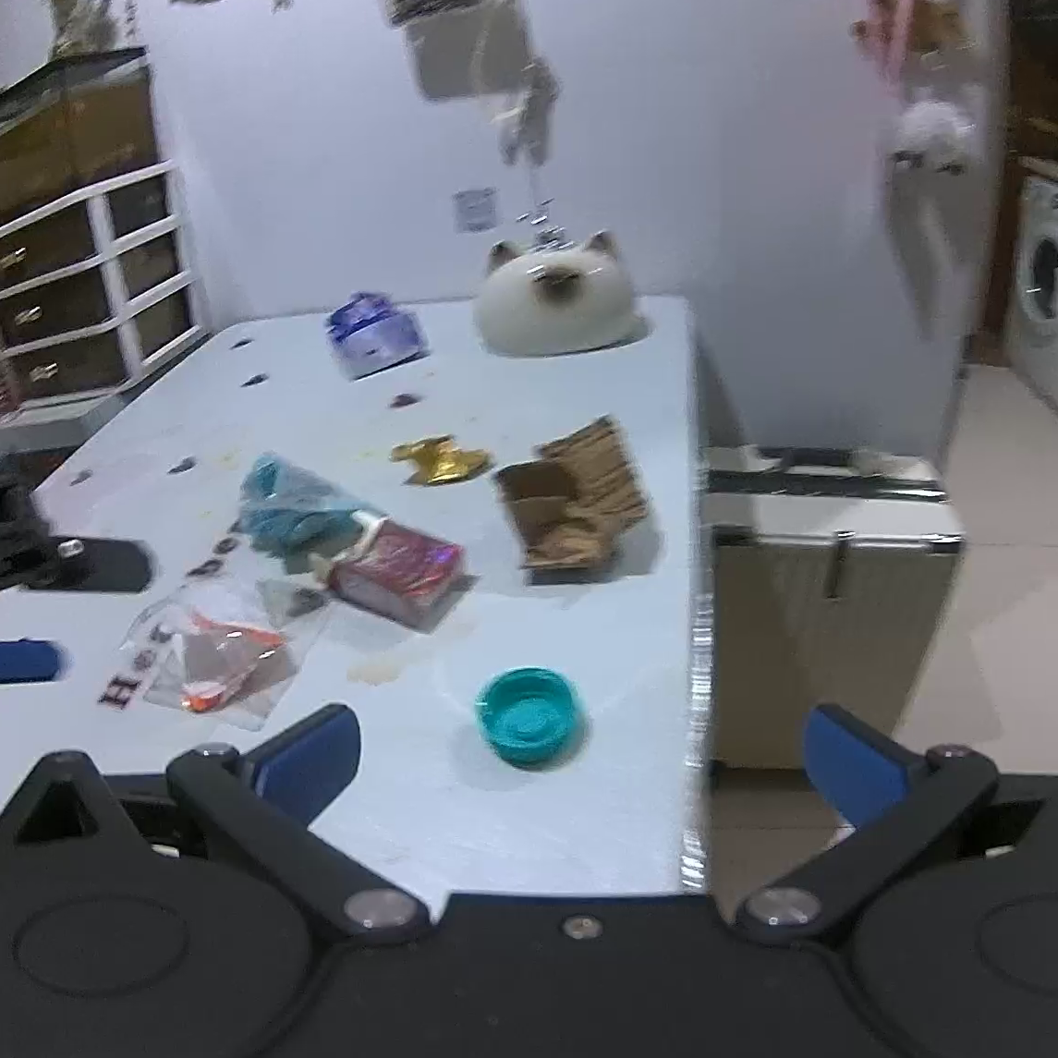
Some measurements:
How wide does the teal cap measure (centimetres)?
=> 4.9 cm
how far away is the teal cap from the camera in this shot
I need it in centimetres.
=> 33.4 cm
